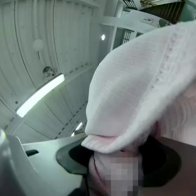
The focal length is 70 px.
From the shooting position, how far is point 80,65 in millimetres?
2394

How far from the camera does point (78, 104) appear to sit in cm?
329.8

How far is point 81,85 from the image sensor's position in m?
2.93

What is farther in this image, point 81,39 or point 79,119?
point 79,119

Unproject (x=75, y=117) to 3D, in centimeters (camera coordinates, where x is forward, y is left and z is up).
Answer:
(343.1, 107.6, -90.7)

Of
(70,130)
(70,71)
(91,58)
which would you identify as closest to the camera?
(70,71)

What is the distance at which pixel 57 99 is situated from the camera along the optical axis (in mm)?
2162

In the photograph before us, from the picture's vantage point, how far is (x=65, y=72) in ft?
6.56

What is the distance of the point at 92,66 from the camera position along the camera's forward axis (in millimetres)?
2737

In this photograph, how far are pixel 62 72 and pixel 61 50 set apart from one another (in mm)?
558

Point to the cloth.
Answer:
(150,87)

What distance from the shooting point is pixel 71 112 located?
310.2cm

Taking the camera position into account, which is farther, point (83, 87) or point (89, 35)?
point (83, 87)

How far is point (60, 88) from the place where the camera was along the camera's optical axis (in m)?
1.92

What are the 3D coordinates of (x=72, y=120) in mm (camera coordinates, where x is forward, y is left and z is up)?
(3336, 1169, -1017)

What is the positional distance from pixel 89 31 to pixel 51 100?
7.350 ft

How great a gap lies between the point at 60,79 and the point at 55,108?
3.492 ft

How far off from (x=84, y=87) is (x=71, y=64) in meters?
1.25
